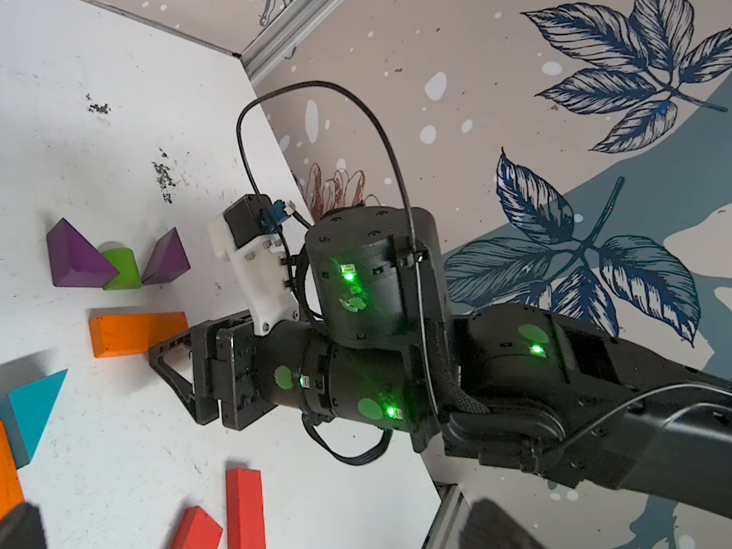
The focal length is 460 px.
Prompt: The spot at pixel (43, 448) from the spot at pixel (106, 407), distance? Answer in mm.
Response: 53 millimetres

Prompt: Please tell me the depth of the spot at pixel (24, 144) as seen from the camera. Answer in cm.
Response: 31.9 centimetres

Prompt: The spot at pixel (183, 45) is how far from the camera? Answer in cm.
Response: 59.4 centimetres

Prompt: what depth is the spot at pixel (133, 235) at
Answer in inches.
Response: 15.2 inches

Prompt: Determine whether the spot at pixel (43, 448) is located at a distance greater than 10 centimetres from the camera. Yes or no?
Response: Yes

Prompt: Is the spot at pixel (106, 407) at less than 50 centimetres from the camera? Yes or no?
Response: Yes

